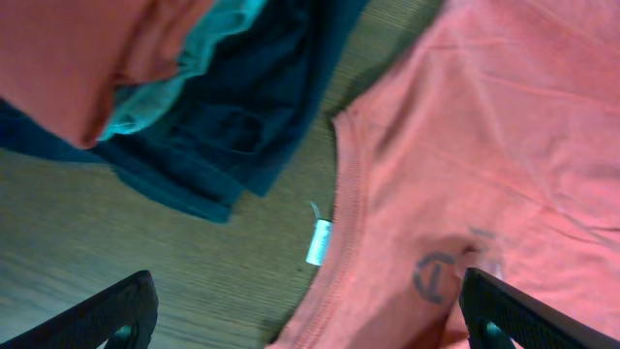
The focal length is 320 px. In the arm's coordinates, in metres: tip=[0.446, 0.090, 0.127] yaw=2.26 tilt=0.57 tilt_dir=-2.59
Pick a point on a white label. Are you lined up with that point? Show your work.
White label: at (320, 243)
Going straight down, the gripper lands at: (292, 241)
Gap right in the image: about 0.019 m
Gap up in the image: about -0.002 m
Image right, in the arm's axes = (cos(yaw), sin(yaw)) = (cos(2.26), sin(2.26)) = (-0.636, 0.772)
Image up, in the arm's axes = (-sin(yaw), cos(yaw)) = (-0.772, -0.636)
Move = gap right * image right + gap up * image up = 0.019 * (-0.636, 0.772) + (-0.002) * (-0.772, -0.636) = (-0.011, 0.016) m
Target = tip + move = (0.446, 0.090) + (-0.011, 0.016) = (0.435, 0.106) m
Distance to move = sqrt((-0.011)^2 + 0.016^2) = 0.019 m
Lined up (within 0.02 m)? 0.019 < 0.02, so yes
